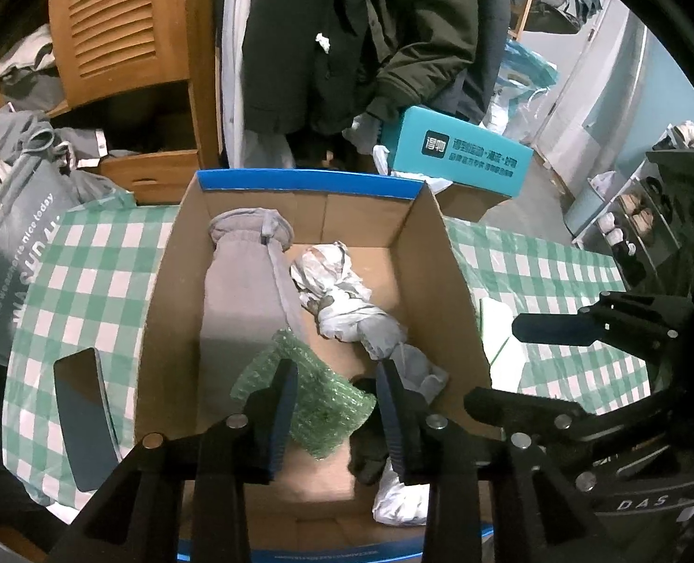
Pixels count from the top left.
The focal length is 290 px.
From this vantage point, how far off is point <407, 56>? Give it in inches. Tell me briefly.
I'd estimate 16.1 inches.
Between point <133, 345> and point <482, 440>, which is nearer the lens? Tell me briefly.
Looks like point <482, 440>.
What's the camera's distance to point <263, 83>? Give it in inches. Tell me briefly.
The camera is 16.2 inches from point <263, 83>.
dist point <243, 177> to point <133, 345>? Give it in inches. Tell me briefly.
Best guess: 8.5 inches.
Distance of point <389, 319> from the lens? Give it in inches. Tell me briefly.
The depth is 10.1 inches.
